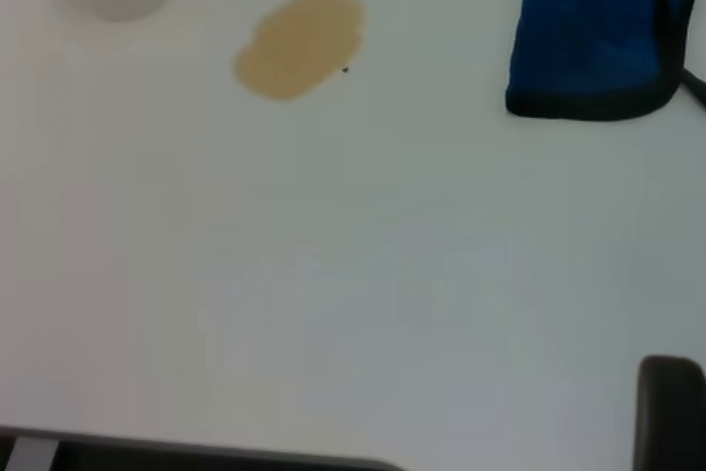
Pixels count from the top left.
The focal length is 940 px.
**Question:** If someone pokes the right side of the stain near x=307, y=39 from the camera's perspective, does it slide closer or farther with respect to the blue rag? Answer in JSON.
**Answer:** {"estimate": "farther"}

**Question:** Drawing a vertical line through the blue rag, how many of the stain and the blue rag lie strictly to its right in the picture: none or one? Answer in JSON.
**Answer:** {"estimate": "none"}

